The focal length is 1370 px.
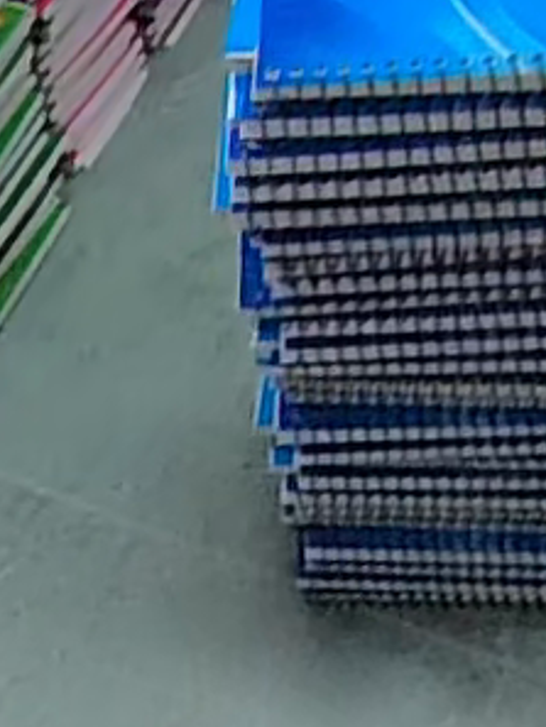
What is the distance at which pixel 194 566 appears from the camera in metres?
0.606

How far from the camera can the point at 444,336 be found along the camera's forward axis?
0.457m

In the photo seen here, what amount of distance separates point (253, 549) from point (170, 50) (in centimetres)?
35.2

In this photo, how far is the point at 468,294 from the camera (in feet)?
1.435

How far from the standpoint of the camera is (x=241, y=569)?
60.1cm

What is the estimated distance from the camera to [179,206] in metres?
0.728

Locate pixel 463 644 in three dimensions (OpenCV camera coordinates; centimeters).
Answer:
(7.9, 11.6, 58.0)

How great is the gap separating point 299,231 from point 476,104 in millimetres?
67

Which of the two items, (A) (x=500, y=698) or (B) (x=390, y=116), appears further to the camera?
(A) (x=500, y=698)

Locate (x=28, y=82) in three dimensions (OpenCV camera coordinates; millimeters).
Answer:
(-122, -140, 669)

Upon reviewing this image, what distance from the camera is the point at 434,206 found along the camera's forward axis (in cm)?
39.9

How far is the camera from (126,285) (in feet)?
2.296

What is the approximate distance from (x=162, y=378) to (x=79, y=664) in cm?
14.9

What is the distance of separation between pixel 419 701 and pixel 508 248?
225 mm

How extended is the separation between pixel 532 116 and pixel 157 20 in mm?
502

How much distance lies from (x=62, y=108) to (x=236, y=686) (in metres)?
0.321

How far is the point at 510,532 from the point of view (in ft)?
1.783

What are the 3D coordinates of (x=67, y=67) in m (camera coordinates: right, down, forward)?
(-0.109, -0.157, 0.713)

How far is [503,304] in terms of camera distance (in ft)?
1.450

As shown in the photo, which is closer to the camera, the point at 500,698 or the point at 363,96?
the point at 363,96
